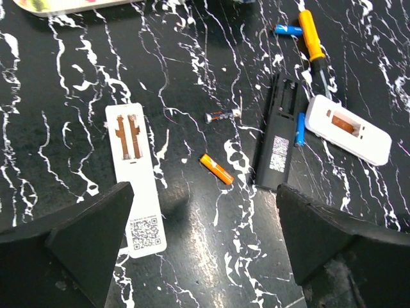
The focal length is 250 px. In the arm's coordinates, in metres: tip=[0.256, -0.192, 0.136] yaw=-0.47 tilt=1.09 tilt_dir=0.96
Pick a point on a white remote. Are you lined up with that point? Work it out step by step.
White remote: at (347, 128)
Where the gripper would land if it went straight down: (172, 197)
Error right in the picture ≈ 0.227 m
Error up in the picture ≈ 0.095 m
Picture right, in the arm's axes = (cos(yaw), sin(yaw)) = (cos(-0.47), sin(-0.47)) = (0.892, -0.453)
Picture up, in the arm's axes = (-sin(yaw), cos(yaw)) = (0.453, 0.892)
Move = error right × picture right + error up × picture up = 0.227 × (0.892, -0.453) + 0.095 × (0.453, 0.892) = (0.246, -0.018) m
Target = tip + move = (0.256, -0.192) + (0.246, -0.018) = (0.502, -0.210) m
Length of the move = √(0.246² + (-0.018)²) = 0.247 m
Lined up (within 0.02 m)? 0.247 ≥ 0.02, so no
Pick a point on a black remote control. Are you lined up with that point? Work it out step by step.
Black remote control: at (280, 131)
Where the gripper would land if it went straight down: (172, 197)
Error right in the picture ≈ 0.123 m
Error up in the picture ≈ 0.079 m
Picture right, in the arm's axes = (cos(yaw), sin(yaw)) = (cos(-0.47), sin(-0.47)) = (0.892, -0.453)
Picture up, in the arm's axes = (-sin(yaw), cos(yaw)) = (0.453, 0.892)
Move = error right × picture right + error up × picture up = 0.123 × (0.892, -0.453) + 0.079 × (0.453, 0.892) = (0.146, 0.015) m
Target = tip + move = (0.256, -0.192) + (0.146, 0.015) = (0.402, -0.177) m
Length of the move = √(0.146² + 0.015²) = 0.147 m
Lined up (within 0.02 m)? 0.147 ≥ 0.02, so no
